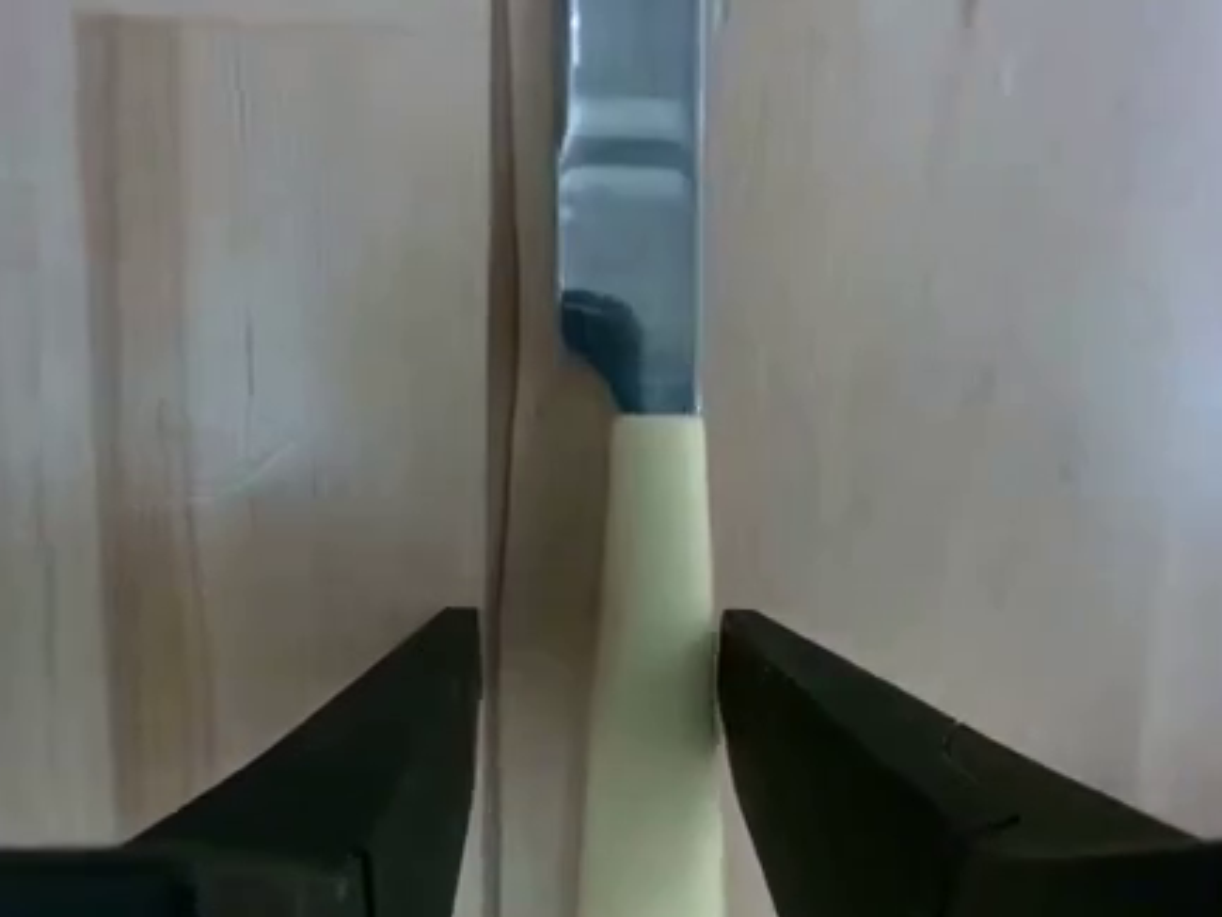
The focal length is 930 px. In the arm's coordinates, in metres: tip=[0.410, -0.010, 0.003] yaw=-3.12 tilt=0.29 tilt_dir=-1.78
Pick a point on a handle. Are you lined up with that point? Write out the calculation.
Handle: at (661, 650)
Spot straight below the gripper: (618, 660)
Offset right in the picture: about 0.005 m
Offset up in the picture: about 0.002 m
Picture right, in the arm's axes = (cos(yaw), sin(yaw)) = (cos(-3.12), sin(-3.12)) = (-1.000, -0.022)
Picture up, in the arm's axes = (-sin(yaw), cos(yaw)) = (0.022, -1.000)
Move = offset right * picture right + offset up * picture up = 0.005 * (-1.000, -0.022) + 0.002 * (0.022, -1.000) = (-0.005, -0.002) m
New position = tip + move = (0.410, -0.010) + (-0.005, -0.002) = (0.405, -0.012) m
Distance to move = sqrt((-0.005)^2 + (-0.002)^2) = 0.005 m
Lined up (within 0.02 m)? 0.005 < 0.02, so yes
